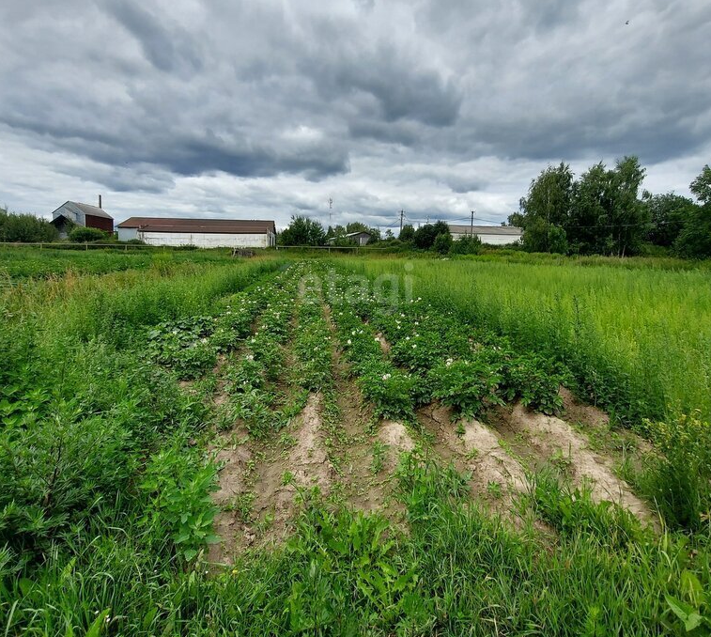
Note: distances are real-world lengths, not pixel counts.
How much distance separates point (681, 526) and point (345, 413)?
3081 mm

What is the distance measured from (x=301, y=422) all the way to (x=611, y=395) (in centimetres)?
359

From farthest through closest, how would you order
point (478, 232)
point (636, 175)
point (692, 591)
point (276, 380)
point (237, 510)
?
point (478, 232) > point (636, 175) > point (276, 380) > point (237, 510) > point (692, 591)

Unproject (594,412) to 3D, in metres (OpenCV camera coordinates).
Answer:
(2.72, 1.07, 3.70)

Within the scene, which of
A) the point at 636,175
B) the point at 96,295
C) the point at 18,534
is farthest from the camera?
the point at 636,175

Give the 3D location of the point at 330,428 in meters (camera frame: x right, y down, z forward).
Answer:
(-0.29, 1.27, 3.74)

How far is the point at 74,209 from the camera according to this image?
2261 inches

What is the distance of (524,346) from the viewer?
5.21 meters

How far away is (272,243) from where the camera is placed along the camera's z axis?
61.0m

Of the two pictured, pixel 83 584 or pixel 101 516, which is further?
pixel 101 516

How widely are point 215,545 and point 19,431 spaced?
153cm

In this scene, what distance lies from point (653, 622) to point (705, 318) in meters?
5.24

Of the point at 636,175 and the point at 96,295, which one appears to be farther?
the point at 636,175

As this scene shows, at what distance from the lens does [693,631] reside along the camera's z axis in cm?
138

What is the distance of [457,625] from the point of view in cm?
164

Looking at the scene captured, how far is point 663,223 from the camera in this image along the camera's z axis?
52989 mm

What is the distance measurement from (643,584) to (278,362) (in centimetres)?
470

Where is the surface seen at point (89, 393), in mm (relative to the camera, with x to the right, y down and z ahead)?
(-2407, 676, 2951)

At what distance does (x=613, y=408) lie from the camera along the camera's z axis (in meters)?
3.57

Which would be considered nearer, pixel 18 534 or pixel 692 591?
pixel 692 591

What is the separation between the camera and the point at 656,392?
3.35 metres

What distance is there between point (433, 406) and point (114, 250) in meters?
41.4

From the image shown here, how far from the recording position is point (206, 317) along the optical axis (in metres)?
7.45
